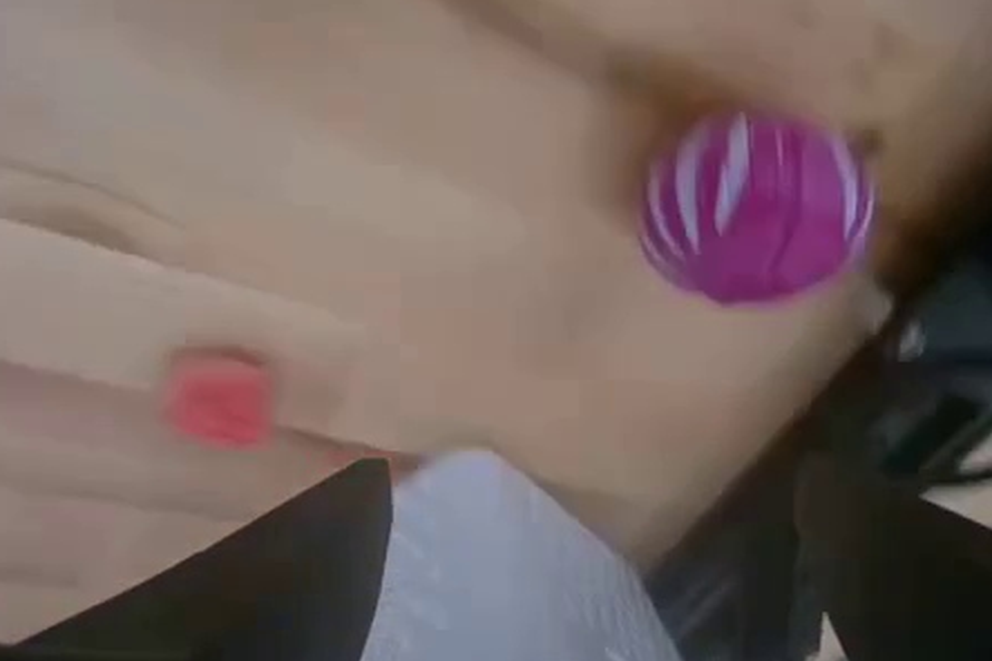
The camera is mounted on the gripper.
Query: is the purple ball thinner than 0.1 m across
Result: yes
